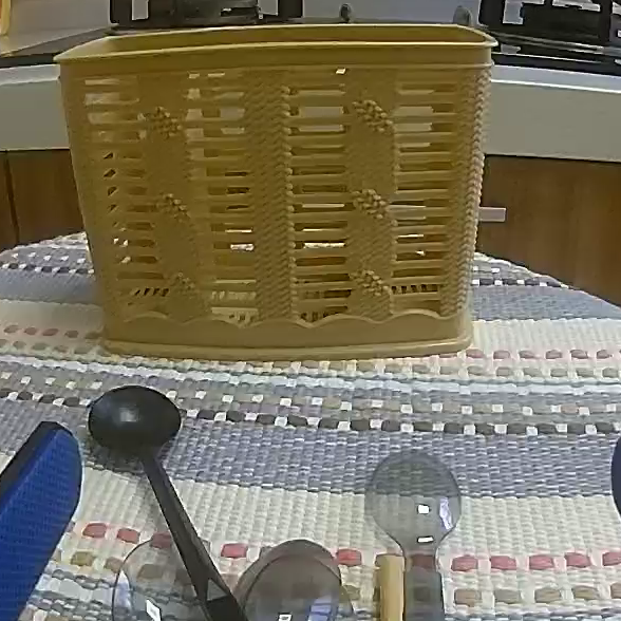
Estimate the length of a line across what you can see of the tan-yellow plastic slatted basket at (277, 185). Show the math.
True size ≈ 17.5 cm
Edges: (80, 195), (479, 190)
Apparent size = sqrt((479 - 80)^2 + (195 - 190)^2) = 399 px
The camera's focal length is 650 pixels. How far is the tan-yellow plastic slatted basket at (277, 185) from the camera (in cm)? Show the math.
Distance from the camera = focal length * true size / apparent size = 650 * 17.5 / 399 = 28.5 cm
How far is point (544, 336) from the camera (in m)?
0.316
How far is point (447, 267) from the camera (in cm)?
29.1
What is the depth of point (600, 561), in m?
0.191
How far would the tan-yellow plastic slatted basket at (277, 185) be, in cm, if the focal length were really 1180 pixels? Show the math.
Distance from the camera = focal length * true size / apparent size = 1180 * 17.5 / 399 = 51.8 cm
